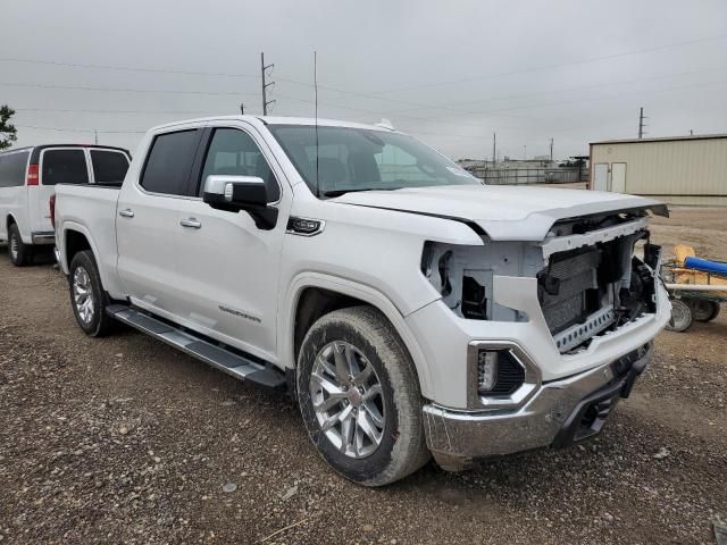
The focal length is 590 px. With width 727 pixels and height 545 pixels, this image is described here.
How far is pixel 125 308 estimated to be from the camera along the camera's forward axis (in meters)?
5.16

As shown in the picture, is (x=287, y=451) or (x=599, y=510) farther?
(x=287, y=451)

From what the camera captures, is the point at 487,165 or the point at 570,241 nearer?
the point at 570,241

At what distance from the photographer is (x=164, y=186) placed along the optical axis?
4398 millimetres

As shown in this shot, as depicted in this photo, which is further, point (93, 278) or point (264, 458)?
point (93, 278)

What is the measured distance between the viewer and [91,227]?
5348mm

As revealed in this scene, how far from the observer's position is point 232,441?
356cm

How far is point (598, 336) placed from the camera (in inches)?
114

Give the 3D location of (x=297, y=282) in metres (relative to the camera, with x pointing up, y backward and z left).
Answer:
(-0.05, -3.11, 0.35)

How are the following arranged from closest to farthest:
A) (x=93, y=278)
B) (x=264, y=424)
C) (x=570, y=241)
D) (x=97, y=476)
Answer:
1. (x=570, y=241)
2. (x=97, y=476)
3. (x=264, y=424)
4. (x=93, y=278)

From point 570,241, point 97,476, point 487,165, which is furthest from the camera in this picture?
point 487,165

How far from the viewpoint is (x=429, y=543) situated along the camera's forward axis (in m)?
2.59

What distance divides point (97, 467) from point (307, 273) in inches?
63.3

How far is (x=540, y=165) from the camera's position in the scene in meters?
61.2

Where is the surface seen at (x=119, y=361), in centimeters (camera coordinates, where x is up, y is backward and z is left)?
(-77, -504, 210)

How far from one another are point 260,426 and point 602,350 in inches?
84.1

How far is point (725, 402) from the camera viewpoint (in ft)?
13.5

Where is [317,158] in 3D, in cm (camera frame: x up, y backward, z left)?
(67, -345, 27)

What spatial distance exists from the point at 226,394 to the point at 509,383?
2.48 meters

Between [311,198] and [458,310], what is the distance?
1.10m

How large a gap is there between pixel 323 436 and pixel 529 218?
1571 millimetres

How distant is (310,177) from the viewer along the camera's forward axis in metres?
3.34

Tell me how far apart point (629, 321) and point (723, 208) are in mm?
29275
